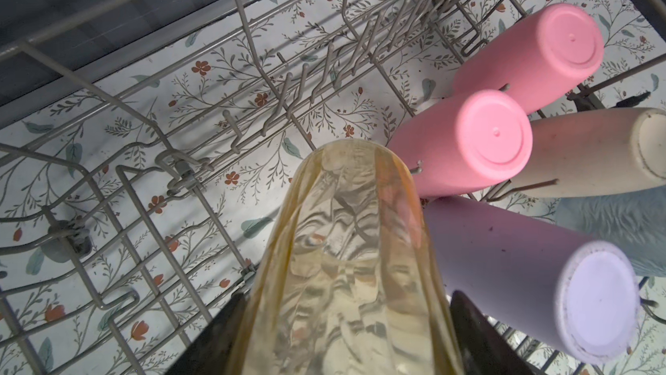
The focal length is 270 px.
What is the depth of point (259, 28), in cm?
33.0
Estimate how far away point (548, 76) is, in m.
0.20
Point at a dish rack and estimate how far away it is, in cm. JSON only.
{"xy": [340, 60], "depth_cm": 33.8}
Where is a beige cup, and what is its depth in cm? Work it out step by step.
Pixel: (615, 150)
Opposite edges: (593, 111), (601, 194)
Apparent size = sqrt((601 - 593)^2 + (194 - 111)^2) = 83 px
Physical size ≈ 6.5 cm
Depth = focal length * physical size / apparent size = 270 * 6.5 / 83 = 21.1 cm
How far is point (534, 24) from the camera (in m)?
0.20
